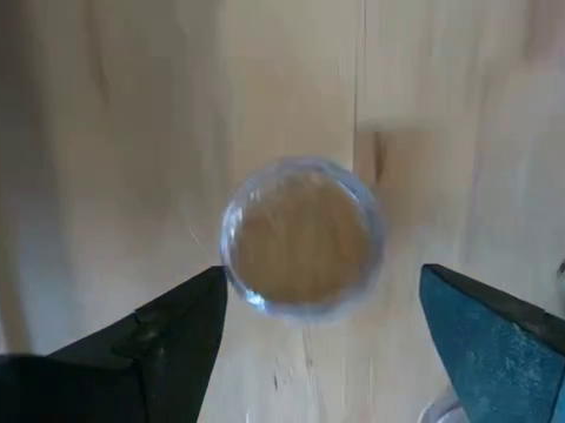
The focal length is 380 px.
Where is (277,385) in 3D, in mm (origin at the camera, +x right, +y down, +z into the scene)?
(-2, 77, 166)

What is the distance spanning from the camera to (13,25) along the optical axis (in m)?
0.133

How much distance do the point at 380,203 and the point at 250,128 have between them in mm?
57

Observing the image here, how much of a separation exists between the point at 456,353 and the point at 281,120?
0.094 metres

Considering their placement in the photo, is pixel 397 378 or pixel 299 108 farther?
pixel 397 378

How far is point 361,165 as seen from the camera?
0.143 meters

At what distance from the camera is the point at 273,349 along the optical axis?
0.162 metres

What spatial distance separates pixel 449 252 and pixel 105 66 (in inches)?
5.78

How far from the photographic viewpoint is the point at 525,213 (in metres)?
0.146

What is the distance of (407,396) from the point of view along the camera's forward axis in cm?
16.6

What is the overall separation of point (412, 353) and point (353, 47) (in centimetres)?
12.5

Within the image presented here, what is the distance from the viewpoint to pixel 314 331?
159mm

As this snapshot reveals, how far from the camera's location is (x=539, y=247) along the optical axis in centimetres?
14.9

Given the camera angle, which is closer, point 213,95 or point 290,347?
point 213,95

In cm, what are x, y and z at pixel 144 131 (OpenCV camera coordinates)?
(-5.1, -3.0, 14.1)

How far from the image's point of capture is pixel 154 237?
151 mm
